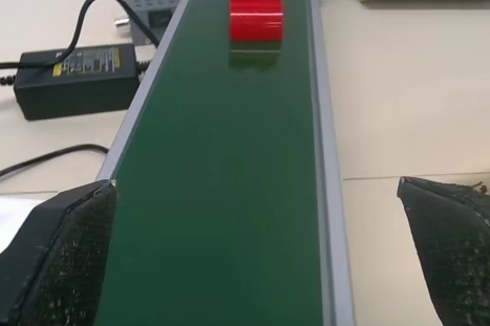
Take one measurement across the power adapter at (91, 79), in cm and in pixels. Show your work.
Physical span ≈ 8.9 cm
Opposite edges: (14, 89), (137, 74)
Span in pixels = √((137 − 14)² + (89 − 74)²) = 124 px
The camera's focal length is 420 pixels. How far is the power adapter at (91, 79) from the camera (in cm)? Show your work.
Distance from the camera = focal length × physical span / span in pixels = 420 × 8.9 / 124 = 30.1 cm
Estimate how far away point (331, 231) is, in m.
0.147
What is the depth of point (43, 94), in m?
0.303
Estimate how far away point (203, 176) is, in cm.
16.6
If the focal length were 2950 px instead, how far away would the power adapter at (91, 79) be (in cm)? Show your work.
Distance from the camera = focal length × physical span / span in pixels = 2950 × 8.9 / 124 = 211.7 cm
